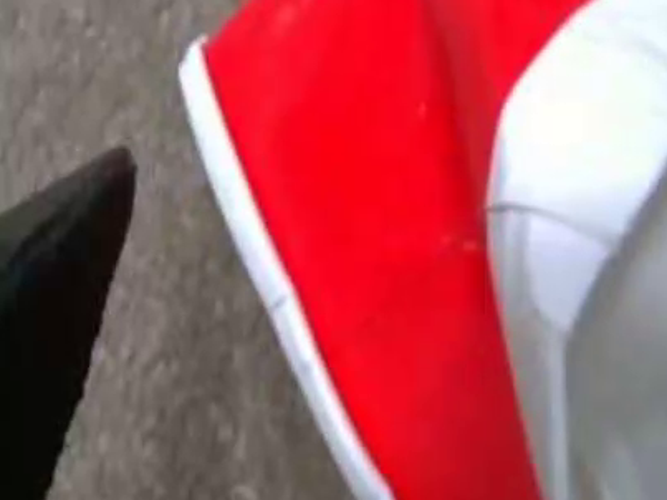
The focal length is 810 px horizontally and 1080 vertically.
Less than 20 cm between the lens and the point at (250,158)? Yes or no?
Yes
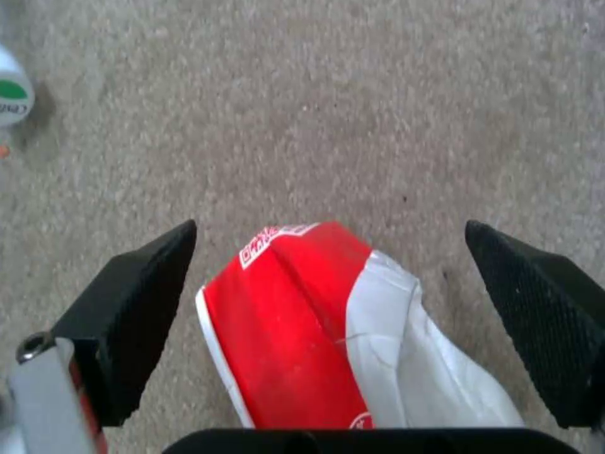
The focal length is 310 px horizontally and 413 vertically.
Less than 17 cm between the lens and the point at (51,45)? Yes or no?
No
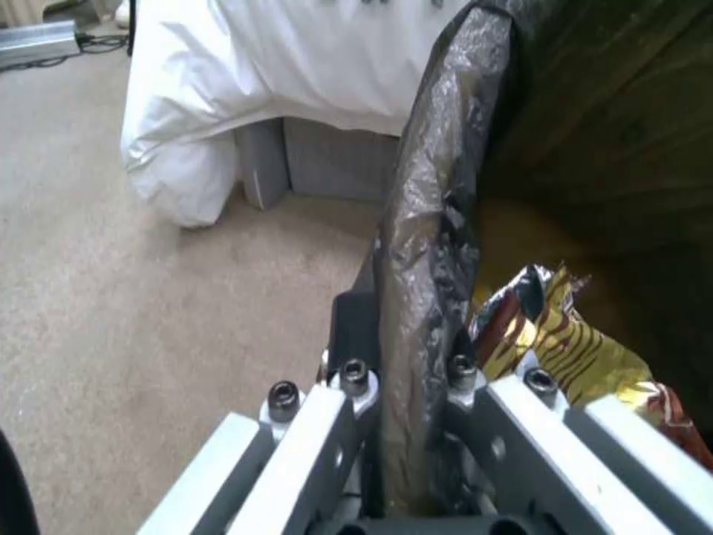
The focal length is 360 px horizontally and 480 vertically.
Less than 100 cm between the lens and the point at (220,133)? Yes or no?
Yes
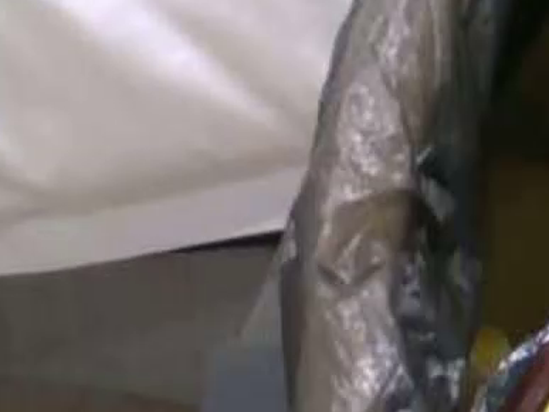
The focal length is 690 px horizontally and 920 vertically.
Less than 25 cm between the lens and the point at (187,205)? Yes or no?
No
